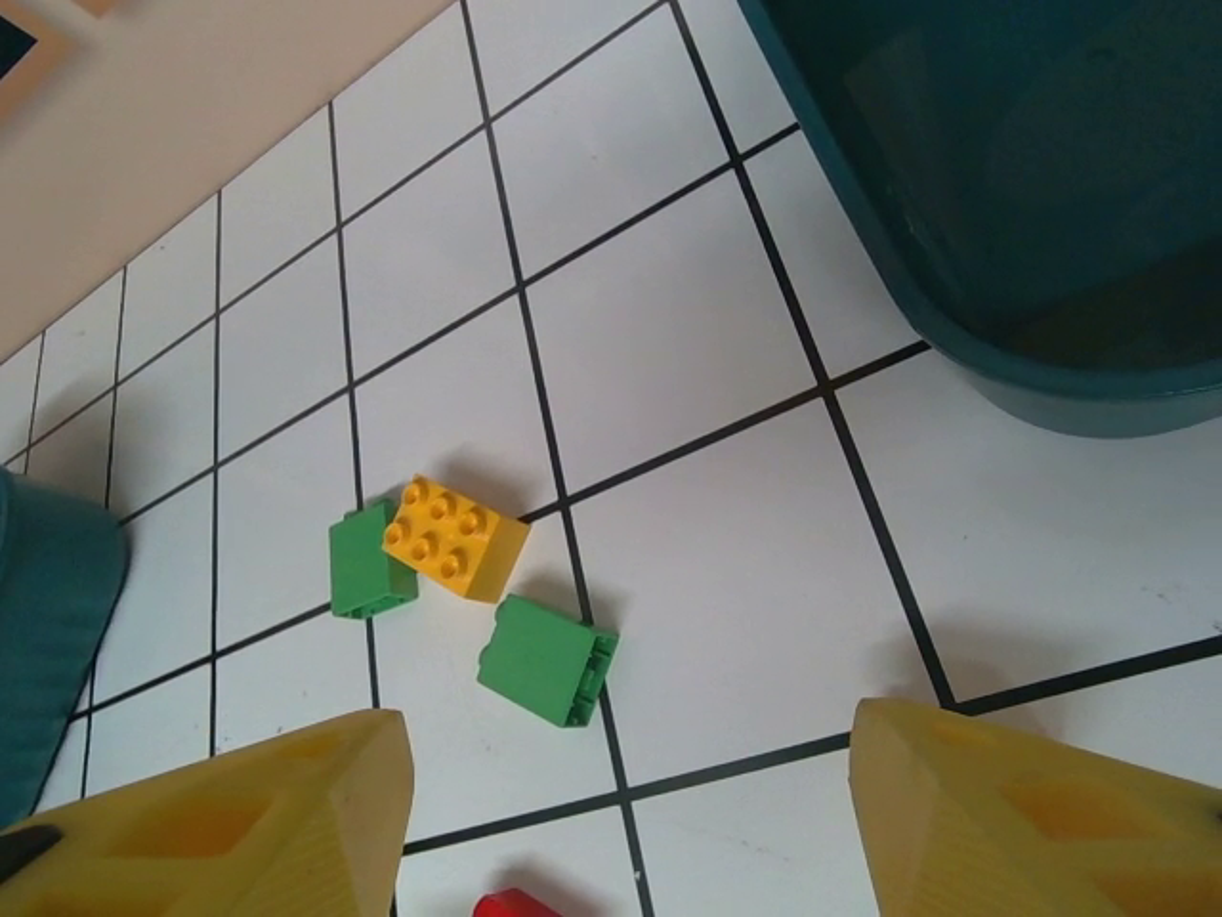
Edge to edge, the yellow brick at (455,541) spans 3.1 cm.
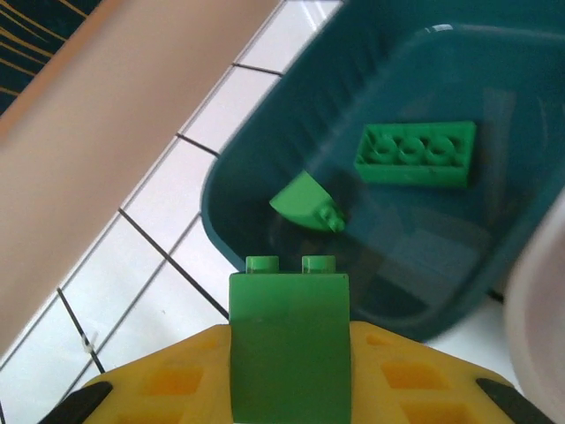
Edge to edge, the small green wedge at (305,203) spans 2.8 cm.
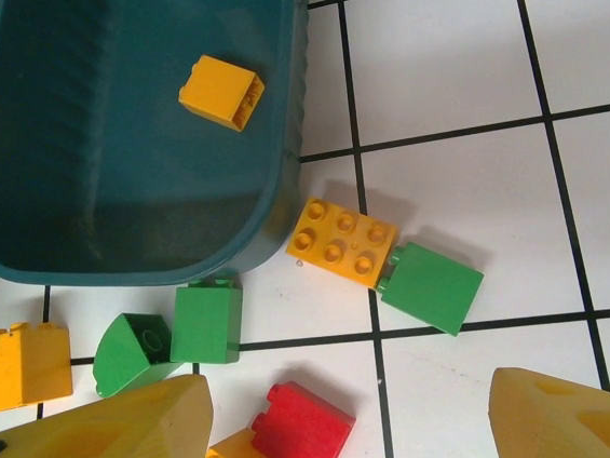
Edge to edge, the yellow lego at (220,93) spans 4.2 cm.
